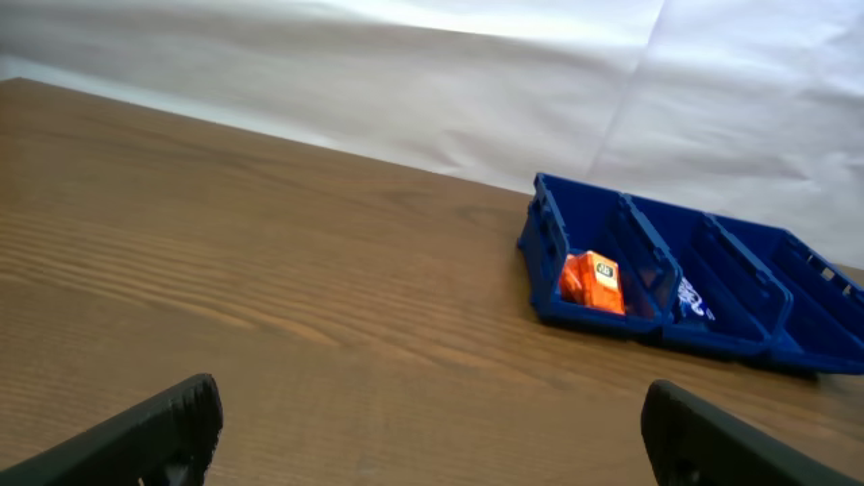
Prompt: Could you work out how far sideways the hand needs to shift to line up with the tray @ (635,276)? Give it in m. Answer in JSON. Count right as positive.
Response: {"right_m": 0.177}

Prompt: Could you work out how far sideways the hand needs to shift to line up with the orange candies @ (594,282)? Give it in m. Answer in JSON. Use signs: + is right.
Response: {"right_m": 0.134}

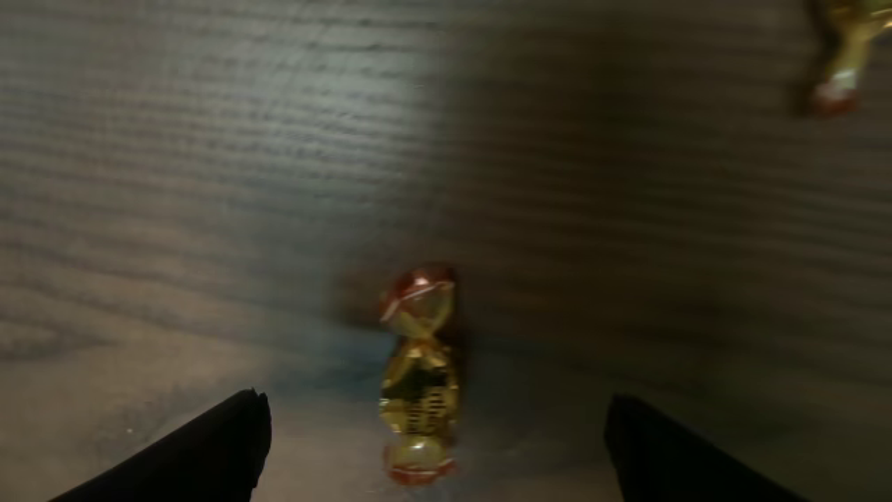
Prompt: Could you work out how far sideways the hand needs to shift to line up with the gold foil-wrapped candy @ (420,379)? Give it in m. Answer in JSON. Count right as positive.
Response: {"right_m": -0.006}

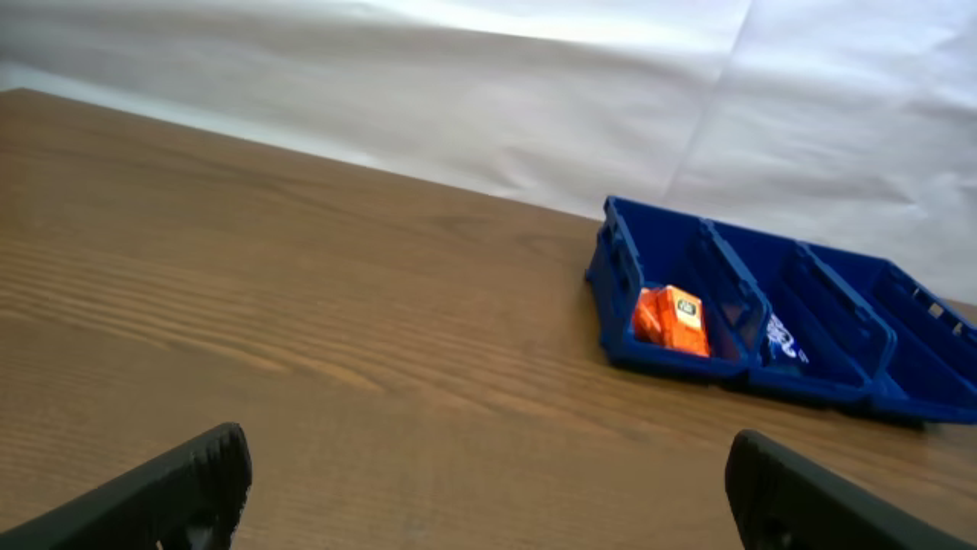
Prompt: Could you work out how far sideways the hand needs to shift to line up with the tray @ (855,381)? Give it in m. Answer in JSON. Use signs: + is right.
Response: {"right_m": 0.271}

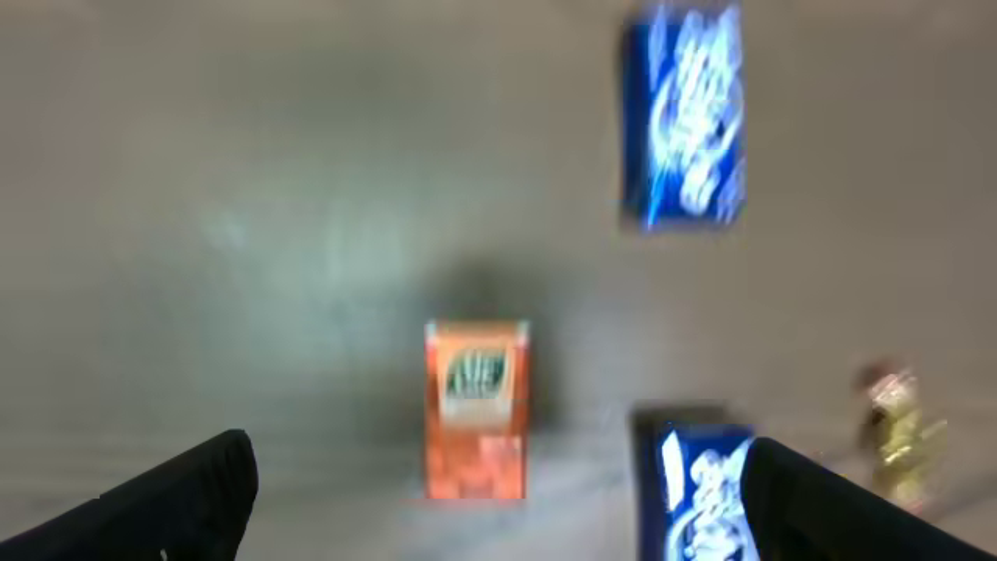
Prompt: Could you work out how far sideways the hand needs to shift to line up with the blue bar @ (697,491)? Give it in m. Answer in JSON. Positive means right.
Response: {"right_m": 0.079}

